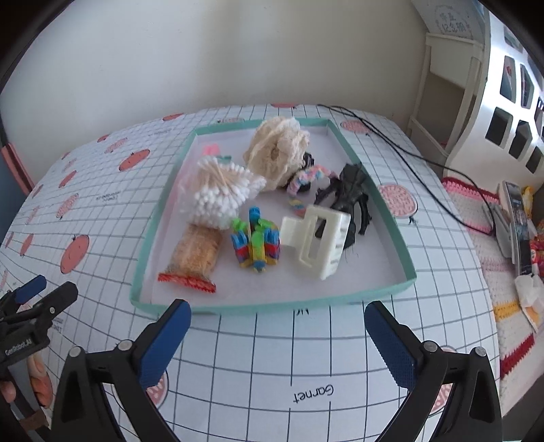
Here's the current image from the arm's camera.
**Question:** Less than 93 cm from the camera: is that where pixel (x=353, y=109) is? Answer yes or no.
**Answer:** yes

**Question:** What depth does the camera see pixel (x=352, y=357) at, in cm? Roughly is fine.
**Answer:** 14 cm

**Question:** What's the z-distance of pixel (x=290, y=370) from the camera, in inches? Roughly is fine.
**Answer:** 5 in

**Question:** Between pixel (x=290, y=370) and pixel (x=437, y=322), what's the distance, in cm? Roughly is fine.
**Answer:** 14 cm

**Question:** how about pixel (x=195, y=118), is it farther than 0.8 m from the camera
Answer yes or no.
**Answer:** no

